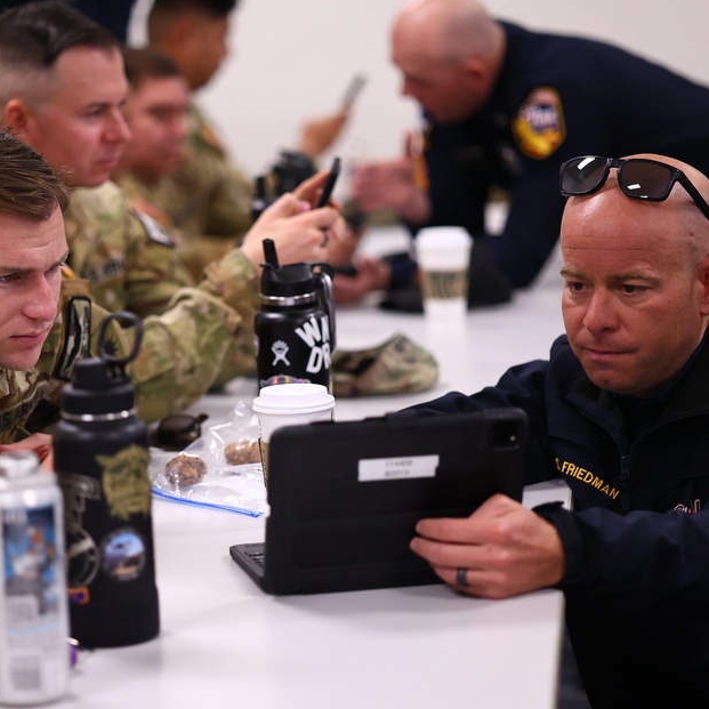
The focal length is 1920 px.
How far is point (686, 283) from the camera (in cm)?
194.0
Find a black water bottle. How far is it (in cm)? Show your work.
Pixel: (106, 501)
Edge pixels: (104, 321), (113, 645)
Span in the image = √((113 − 104)² + (645 − 321)²) = 324 px
Actual span ≈ 26.4 cm
Distance from the camera = focal length × actual span / span in the image = 1920 × 26.4 / 324 = 156.4 cm
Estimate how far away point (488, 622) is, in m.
1.655
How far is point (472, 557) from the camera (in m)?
1.686
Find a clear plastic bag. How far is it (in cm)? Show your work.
Pixel: (216, 468)
Edge pixels: (151, 486), (259, 456)
Span in the image = √((259 − 151)² + (486 − 456)²) = 112 px
Actual span ≈ 12.2 cm
Distance from the camera = focal length × actual span / span in the image = 1920 × 12.2 / 112 = 209.1 cm
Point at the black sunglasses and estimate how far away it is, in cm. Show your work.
Pixel: (633, 182)
Edge pixels: (563, 163), (708, 203)
Span in the image = √((708 − 563)² + (203 − 163)²) = 150 px
Actual span ≈ 15.2 cm
Distance from the camera = focal length × actual span / span in the image = 1920 × 15.2 / 150 = 194.6 cm
